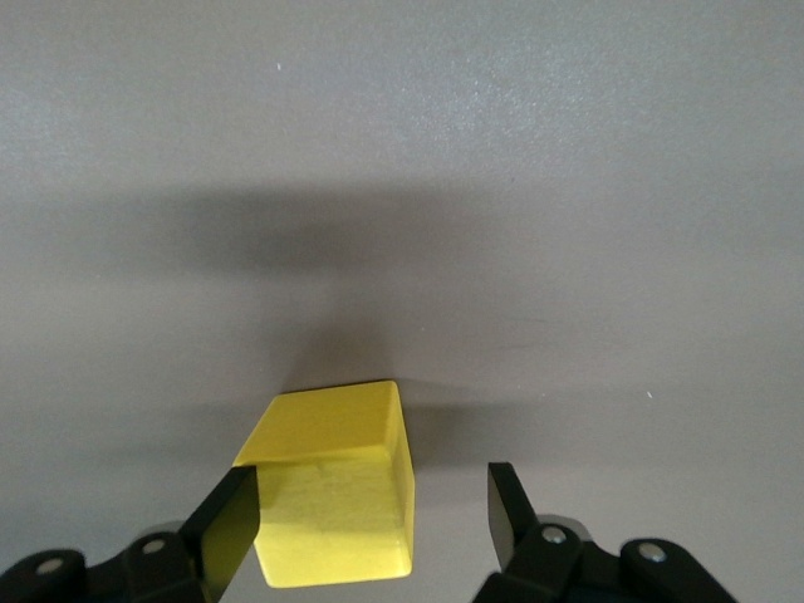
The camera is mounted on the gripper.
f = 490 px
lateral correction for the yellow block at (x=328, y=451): Left by 1.2cm
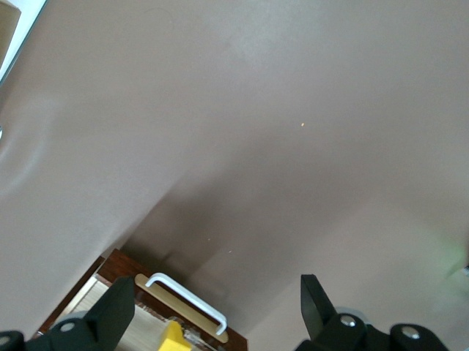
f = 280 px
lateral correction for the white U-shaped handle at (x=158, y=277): Left by 11.9cm
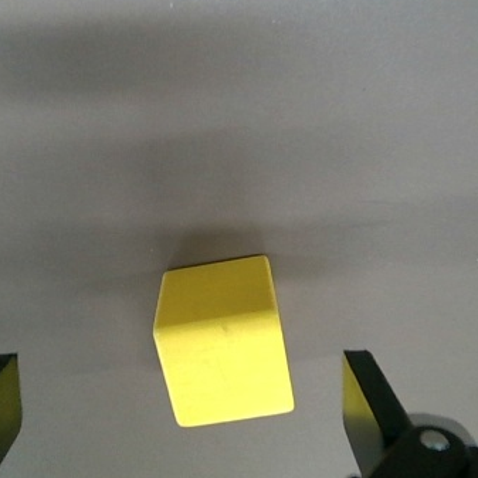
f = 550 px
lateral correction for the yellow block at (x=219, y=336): Right by 1.2cm
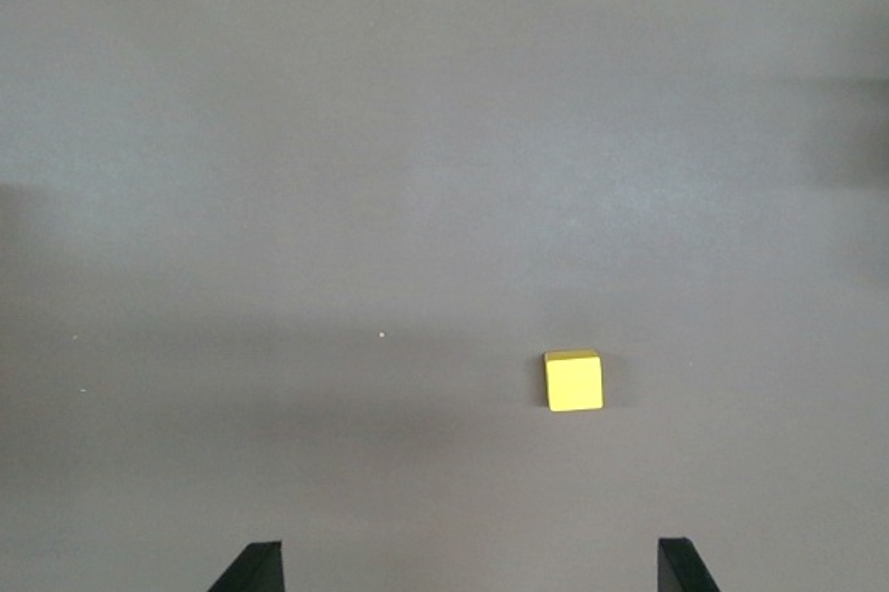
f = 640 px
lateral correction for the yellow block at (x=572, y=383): Right by 7.0cm
